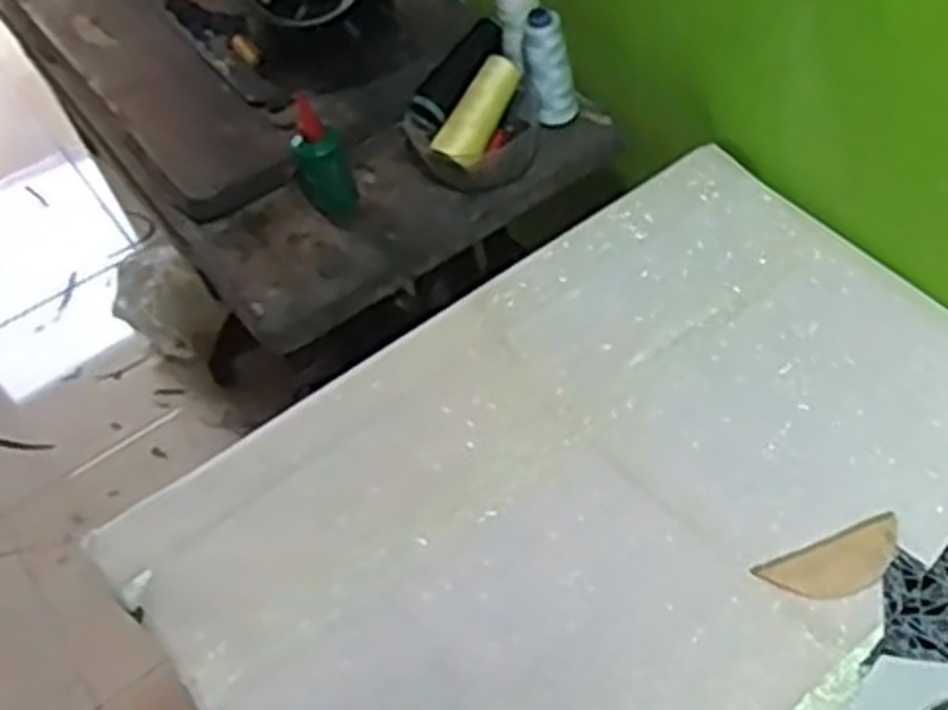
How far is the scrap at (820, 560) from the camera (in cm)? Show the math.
Endpoints: (756, 577), (896, 517)
Actual size ≈ 10.3 cm
Size in pixels = sqrt((896 - 756)^2 + (577 - 517)^2) = 152 px
Focal length ≈ 1110 px
Depth = focal length * actual size / size in pixels = 1110 * 10.3 / 152 = 75.2 cm
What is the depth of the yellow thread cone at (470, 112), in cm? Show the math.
Endpoints: (515, 64), (449, 161)
Actual size ≈ 10.7 cm
Size in pixels = sqrt((515 - 449)^2 + (161 - 64)^2) = 117 px
Depth = focal length * actual size / size in pixels = 1110 * 10.7 / 117 = 101.5 cm
